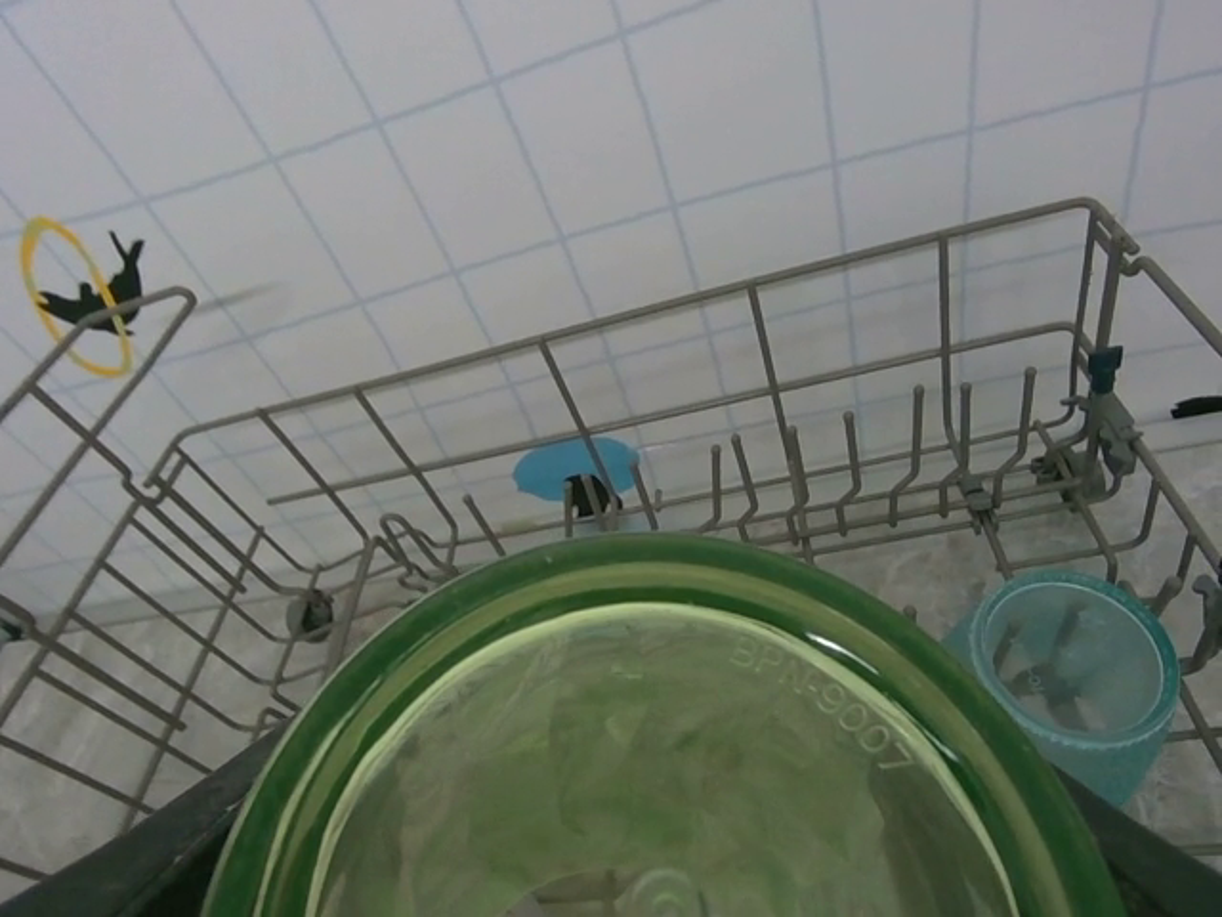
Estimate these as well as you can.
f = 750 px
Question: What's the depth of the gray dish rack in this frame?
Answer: 0.596 m.

